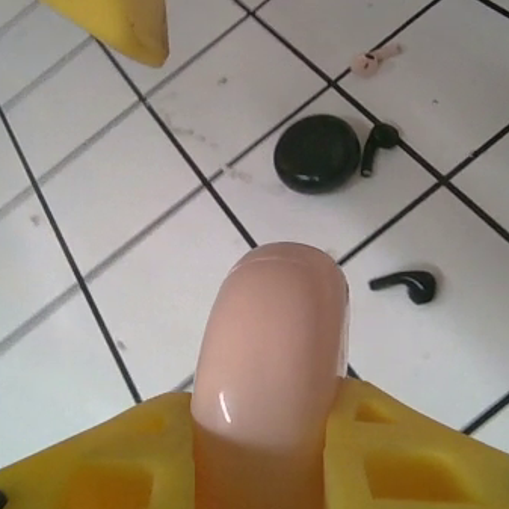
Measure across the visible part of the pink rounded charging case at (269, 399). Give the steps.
Actual span ≈ 1.8 cm
Edges: (195, 387), (329, 409)
Span in pixels = sqrt((329 - 195)^2 + (409 - 387)^2) = 136 px
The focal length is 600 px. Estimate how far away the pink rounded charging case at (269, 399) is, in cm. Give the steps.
Distance from the camera = focal length * actual span / span in pixels = 600 * 1.8 / 136 = 7.9 cm
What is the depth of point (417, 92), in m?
0.345
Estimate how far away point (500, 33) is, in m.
0.343
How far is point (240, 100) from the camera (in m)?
0.395
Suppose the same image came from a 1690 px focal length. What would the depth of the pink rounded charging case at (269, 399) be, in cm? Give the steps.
Distance from the camera = focal length * actual span / span in pixels = 1690 * 1.8 / 136 = 22.4 cm
